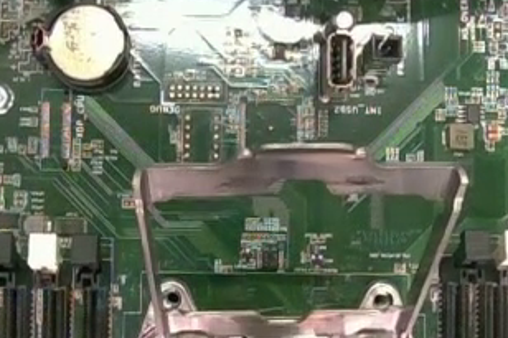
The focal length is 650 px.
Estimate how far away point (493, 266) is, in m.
0.168
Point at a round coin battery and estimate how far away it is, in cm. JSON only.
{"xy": [86, 42], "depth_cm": 16.9}
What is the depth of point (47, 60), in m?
0.170
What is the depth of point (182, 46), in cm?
17.6
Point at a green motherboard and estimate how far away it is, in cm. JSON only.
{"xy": [264, 98], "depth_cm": 17.6}
